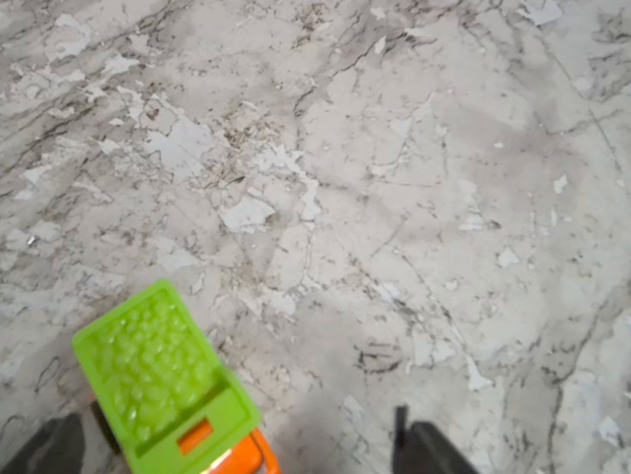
what is distance of the surface at (206, 412) to the camera
No need to be exact.
=> 9 cm
what is distance of the orange truck at (173, 399) to the camera
No need to be exact.
=> 10 cm
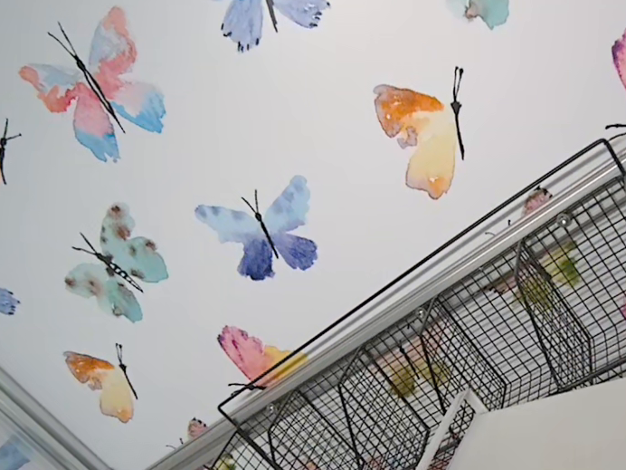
what is distance of the surface at (265, 44) to the camera
No need to be exact.
=> 64 cm
what is distance of the surface at (33, 66) to the camera
No need to be exact.
=> 75 cm
